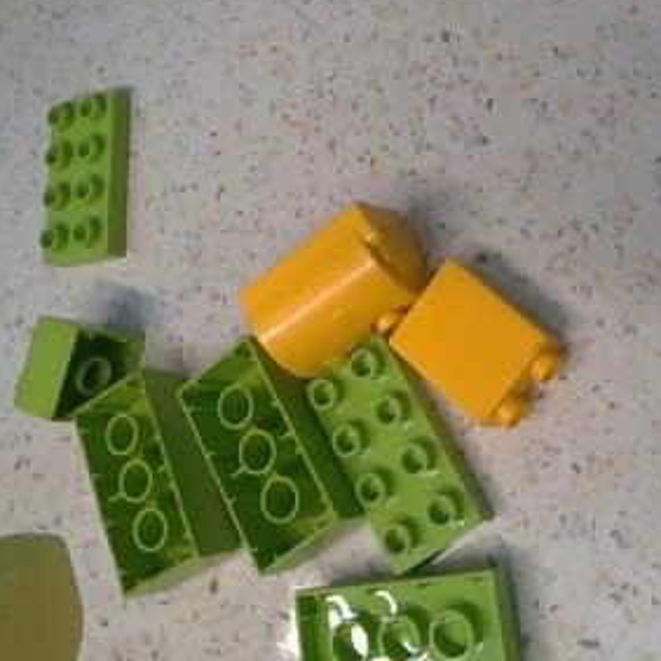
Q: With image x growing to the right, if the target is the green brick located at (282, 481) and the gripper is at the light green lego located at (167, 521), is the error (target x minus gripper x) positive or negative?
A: positive
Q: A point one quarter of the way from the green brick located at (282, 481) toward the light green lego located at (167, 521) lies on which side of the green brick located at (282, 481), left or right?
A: left
